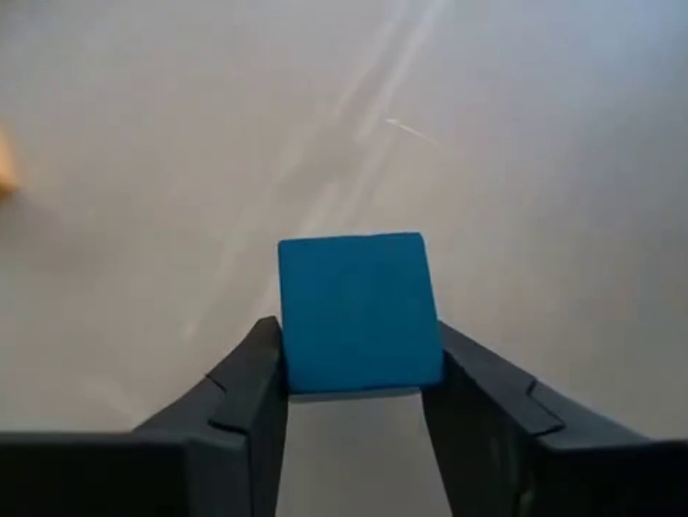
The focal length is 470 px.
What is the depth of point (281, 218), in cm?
15.6
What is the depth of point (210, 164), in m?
0.163
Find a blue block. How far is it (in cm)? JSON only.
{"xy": [360, 324], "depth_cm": 9.1}
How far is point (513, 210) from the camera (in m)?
0.154
